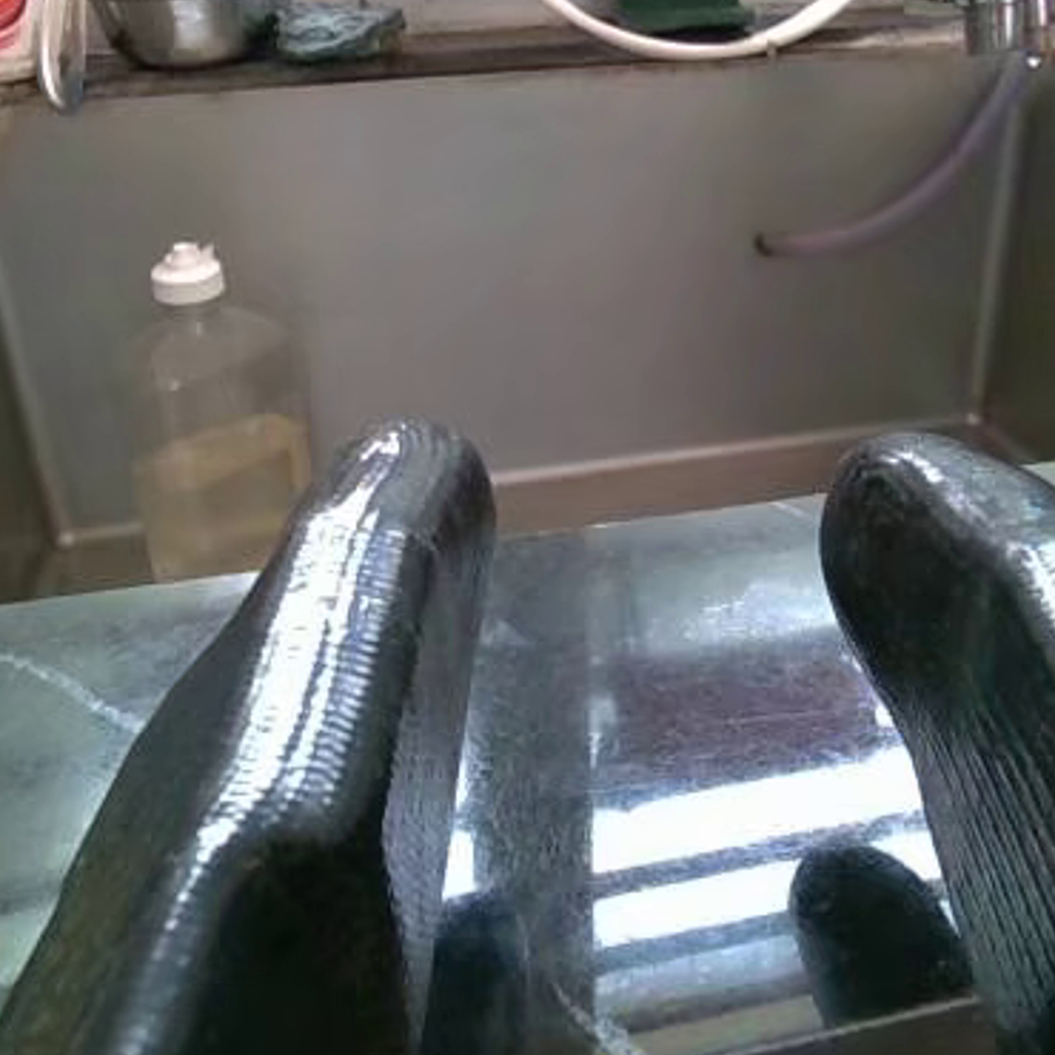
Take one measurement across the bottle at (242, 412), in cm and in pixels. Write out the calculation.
Physical span ≈ 7.2 cm
Edge pixels: (138, 412), (303, 412)
Apparent span = 303 − 138 = 165 px
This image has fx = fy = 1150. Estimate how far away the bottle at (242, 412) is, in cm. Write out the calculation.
Depth = focal length × physical span ÷ apparent span = 1150 × 7.2 ÷ 165 = 50.2 cm
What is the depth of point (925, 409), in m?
0.660
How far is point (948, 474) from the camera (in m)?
0.085
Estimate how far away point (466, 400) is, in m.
0.596
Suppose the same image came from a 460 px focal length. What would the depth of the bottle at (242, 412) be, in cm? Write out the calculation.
Depth = focal length × physical span ÷ apparent span = 460 × 7.2 ÷ 165 = 20.1 cm
